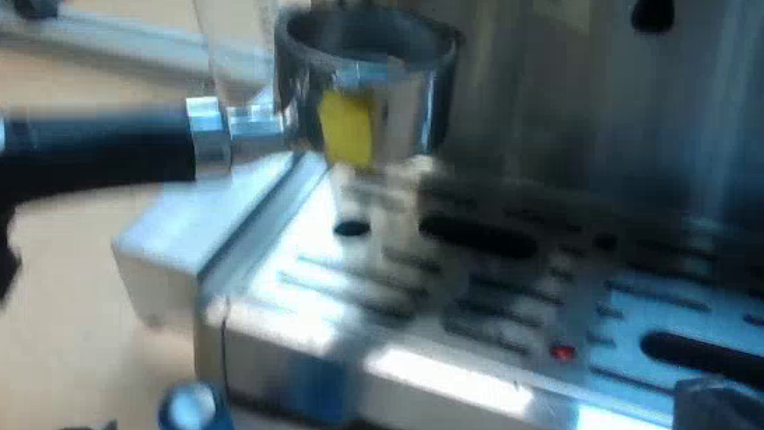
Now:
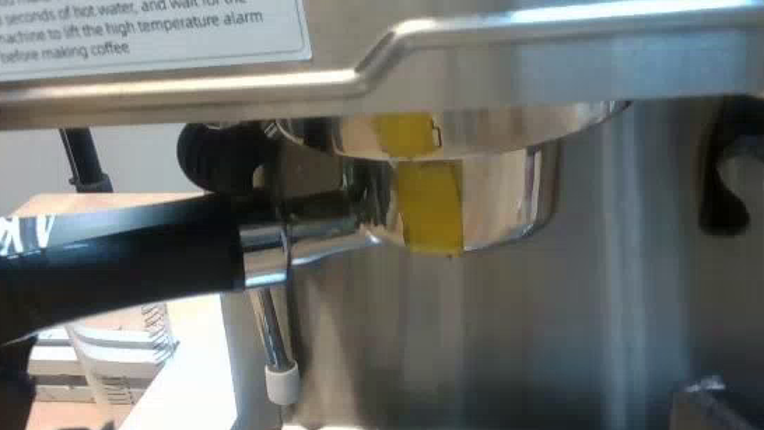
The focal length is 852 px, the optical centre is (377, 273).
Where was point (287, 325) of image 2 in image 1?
hidden
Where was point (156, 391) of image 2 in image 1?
[262, 99]
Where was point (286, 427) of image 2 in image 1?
hidden
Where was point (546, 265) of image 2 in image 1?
[564, 48]
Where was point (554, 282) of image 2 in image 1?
[569, 63]
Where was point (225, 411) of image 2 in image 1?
hidden
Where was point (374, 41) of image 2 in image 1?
out of view
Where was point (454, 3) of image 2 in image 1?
out of view
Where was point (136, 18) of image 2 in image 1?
out of view
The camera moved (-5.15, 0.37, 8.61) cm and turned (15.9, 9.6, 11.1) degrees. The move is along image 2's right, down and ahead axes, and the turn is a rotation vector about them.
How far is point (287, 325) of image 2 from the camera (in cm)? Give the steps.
Match in image 1: hidden, so can't triangulate
Estimated depth: about 32.4 cm
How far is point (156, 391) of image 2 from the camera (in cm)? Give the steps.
Match in image 1: (262, 99)
Lens distortion: small
With the camera's turn undone = (262, 99) rotated by (-15.9, -9.6, -11.1) degrees = (105, 375)
Parallax in x = 105 - 156 = -51 px
Pixels from centre = 105 - 377 = -272 px
Depth = (focal length * move right - pixels from centre * move ahead) / parallax = (852 * (-5.15) - (-272) * 8.61) / (-51) = (-4387.8 - (-2341.92)) / (-51) = -2045.88 / (-51) = 40.1 cm
